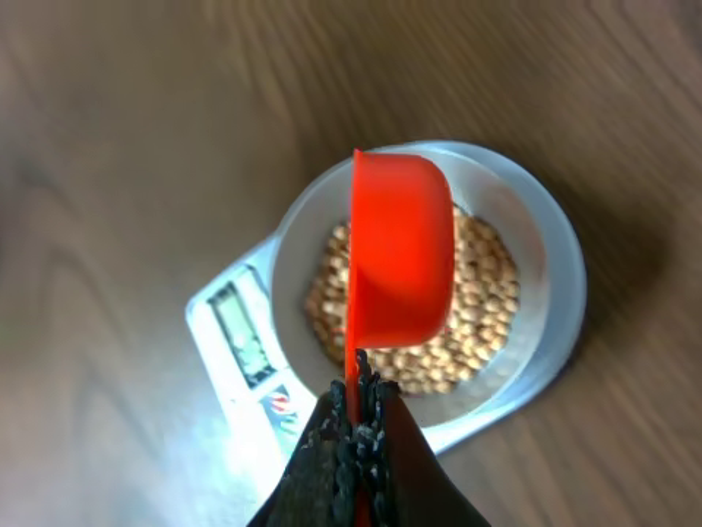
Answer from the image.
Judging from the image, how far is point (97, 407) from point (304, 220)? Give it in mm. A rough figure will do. Around 237mm.
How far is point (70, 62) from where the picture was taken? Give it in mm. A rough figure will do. That's 431mm.
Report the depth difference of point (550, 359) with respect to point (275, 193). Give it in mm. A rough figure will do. My estimate is -110mm.
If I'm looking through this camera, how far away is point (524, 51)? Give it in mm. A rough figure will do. Around 286mm.
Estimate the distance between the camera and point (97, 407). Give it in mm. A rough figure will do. 343mm.
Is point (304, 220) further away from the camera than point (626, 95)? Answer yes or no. no
